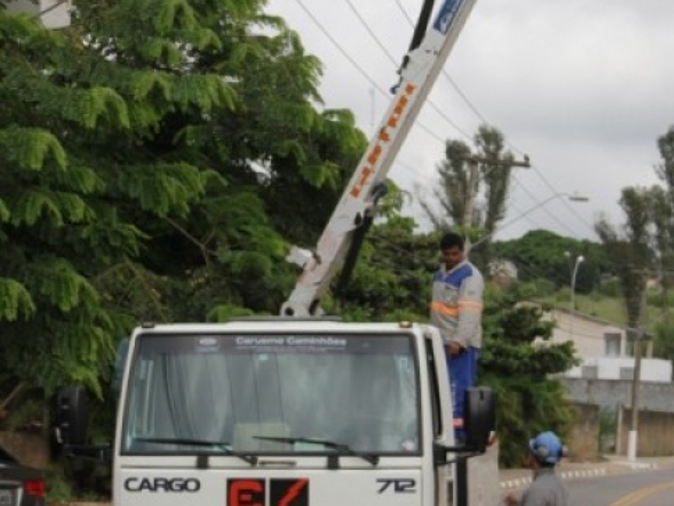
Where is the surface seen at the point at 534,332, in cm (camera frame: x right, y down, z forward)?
(488, 198, 4406)

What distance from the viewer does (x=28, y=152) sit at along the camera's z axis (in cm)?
1222

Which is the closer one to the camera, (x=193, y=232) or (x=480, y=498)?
(x=480, y=498)

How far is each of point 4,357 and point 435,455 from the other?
4518 mm

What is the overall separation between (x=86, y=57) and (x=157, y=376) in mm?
4076

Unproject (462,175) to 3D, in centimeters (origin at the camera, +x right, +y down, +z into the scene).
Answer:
(461, -285, 6563)

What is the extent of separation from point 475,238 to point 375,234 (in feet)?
10.0

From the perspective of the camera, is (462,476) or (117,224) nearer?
(462,476)

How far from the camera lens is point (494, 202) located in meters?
66.7

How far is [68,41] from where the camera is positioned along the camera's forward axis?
14025 millimetres

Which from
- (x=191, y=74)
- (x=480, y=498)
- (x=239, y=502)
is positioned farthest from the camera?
(x=191, y=74)

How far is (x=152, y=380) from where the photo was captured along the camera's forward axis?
10573 mm

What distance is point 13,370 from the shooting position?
1364cm

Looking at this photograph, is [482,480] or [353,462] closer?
[353,462]

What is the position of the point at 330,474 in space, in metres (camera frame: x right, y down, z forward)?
(-0.04, 1.26, 10.15)

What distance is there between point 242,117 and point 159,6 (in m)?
3.40

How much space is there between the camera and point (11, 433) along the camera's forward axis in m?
27.2

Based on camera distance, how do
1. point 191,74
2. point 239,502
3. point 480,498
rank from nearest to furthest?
point 239,502
point 480,498
point 191,74

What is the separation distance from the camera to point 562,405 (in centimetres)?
4918

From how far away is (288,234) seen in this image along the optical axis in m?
17.9

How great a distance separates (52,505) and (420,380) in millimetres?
15970

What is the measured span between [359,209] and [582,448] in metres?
47.2

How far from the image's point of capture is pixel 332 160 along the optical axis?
59.0 ft
